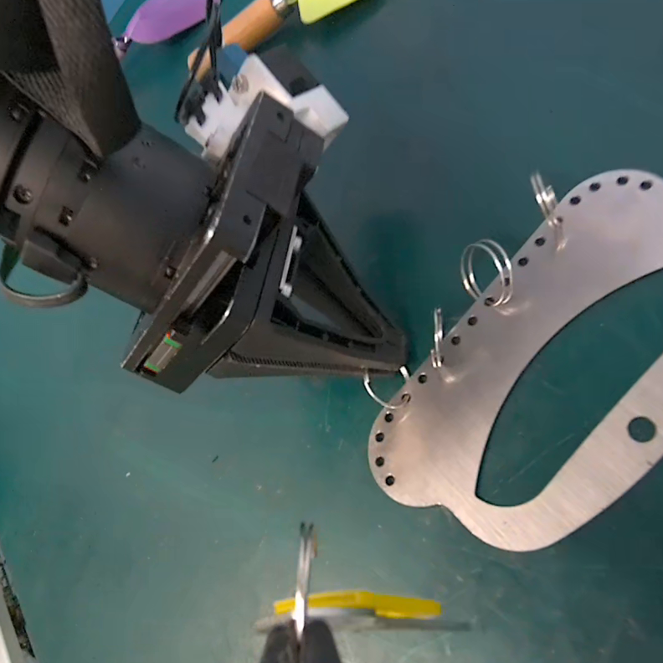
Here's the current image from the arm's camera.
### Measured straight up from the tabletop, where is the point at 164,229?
about 11.5 centimeters

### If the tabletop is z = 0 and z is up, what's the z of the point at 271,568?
about 0.0 centimeters

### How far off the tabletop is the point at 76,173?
about 14.0 centimeters

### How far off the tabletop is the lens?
about 20.8 centimeters

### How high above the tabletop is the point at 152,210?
about 12.0 centimeters

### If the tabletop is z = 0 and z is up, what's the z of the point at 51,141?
about 14.8 centimeters

